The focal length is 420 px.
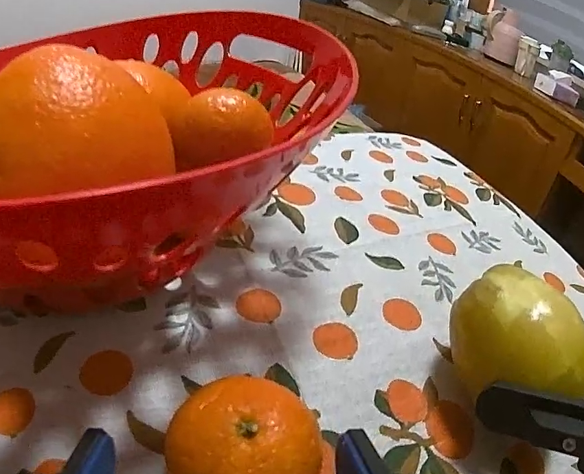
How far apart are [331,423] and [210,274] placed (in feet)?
0.30

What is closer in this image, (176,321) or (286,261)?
(176,321)

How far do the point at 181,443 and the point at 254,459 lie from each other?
0.067 ft

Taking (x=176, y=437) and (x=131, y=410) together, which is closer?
(x=176, y=437)

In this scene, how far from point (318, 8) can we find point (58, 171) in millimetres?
2201

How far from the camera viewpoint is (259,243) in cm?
22.4

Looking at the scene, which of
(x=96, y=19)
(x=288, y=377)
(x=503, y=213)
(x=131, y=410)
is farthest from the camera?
(x=96, y=19)

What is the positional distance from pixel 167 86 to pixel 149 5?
192.5 centimetres

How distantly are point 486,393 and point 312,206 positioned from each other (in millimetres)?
159

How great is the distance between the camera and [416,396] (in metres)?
0.16

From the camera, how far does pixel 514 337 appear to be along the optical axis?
0.435 ft

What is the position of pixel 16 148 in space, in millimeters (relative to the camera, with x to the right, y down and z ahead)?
(-79, -31, 104)

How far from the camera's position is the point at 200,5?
1.85m

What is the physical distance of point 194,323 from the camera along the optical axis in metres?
0.17

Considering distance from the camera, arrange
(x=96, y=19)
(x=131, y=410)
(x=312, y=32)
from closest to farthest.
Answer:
1. (x=131, y=410)
2. (x=312, y=32)
3. (x=96, y=19)

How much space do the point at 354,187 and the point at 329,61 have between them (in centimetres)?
11.8

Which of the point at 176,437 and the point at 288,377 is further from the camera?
the point at 288,377

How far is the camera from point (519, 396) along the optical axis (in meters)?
0.12

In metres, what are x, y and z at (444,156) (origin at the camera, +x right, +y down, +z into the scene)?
(0.148, -0.083, 0.387)

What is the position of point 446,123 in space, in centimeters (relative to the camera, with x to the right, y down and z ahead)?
(59.1, -45.1, 150.7)

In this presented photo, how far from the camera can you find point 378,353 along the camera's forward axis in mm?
178

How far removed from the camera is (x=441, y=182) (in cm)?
33.6

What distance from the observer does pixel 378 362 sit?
0.571ft
